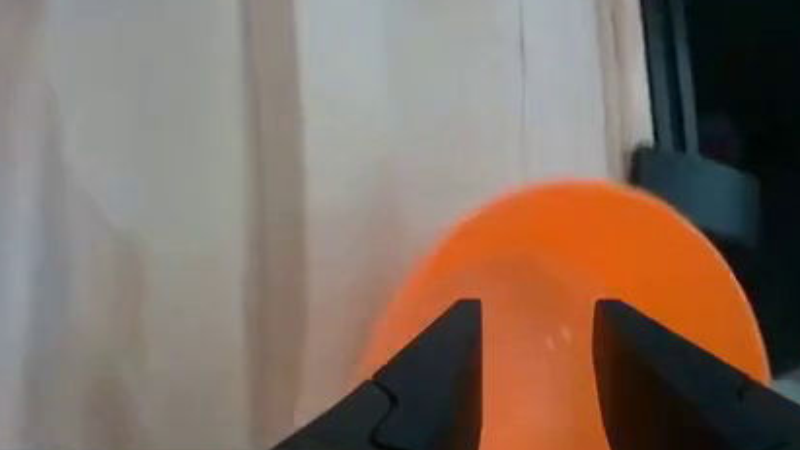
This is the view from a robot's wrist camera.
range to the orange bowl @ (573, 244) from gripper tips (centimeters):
8
